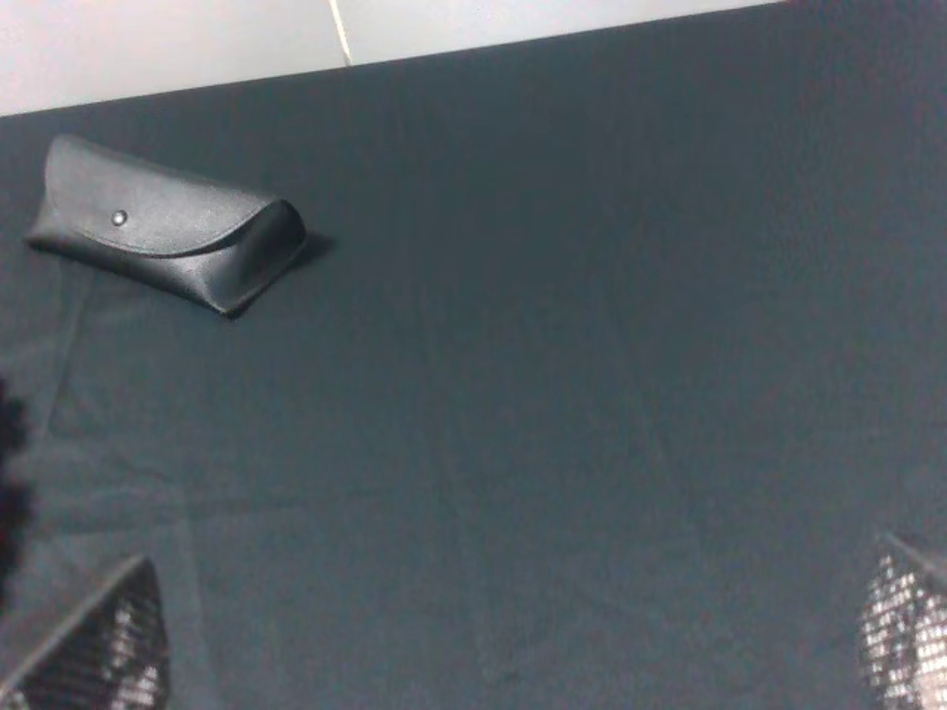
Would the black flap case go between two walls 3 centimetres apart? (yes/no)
No
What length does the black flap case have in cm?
15.4 centimetres
